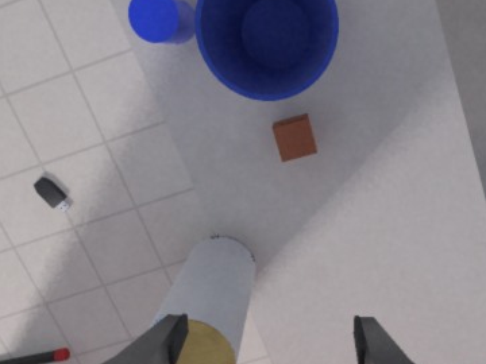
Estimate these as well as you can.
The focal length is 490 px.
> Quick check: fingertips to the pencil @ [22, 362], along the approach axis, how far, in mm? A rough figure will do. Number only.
211
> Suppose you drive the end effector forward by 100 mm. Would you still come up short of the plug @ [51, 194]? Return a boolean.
True
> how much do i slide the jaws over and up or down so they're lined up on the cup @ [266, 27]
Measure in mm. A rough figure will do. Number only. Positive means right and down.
(-17, -81)
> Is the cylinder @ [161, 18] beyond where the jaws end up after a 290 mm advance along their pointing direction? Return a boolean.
False
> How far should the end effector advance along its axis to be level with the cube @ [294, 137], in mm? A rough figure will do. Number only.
205
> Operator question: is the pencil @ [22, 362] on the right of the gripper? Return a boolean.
False
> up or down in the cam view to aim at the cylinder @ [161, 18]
up
